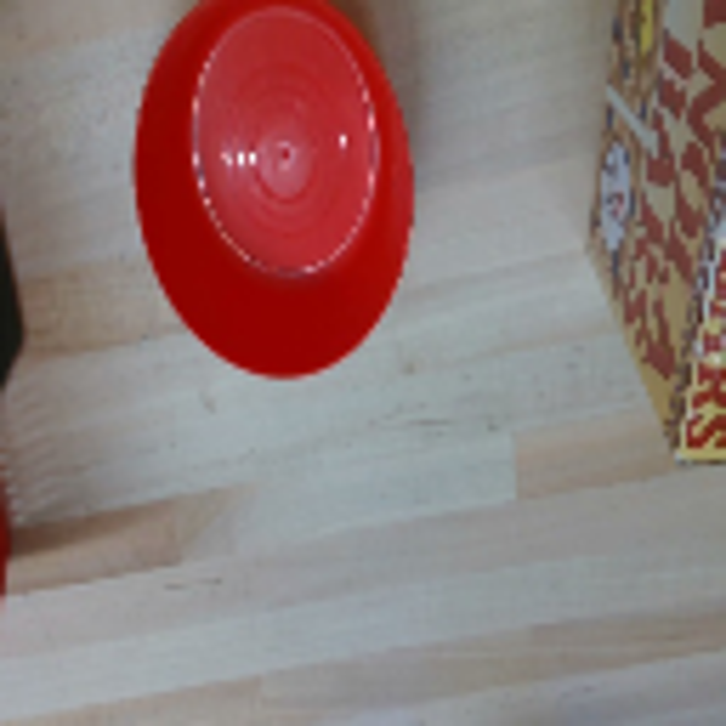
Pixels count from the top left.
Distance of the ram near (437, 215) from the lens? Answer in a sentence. I don't see the ram anywhere in the frame.
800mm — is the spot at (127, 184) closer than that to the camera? yes
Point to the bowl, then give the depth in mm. (275, 178), 354mm
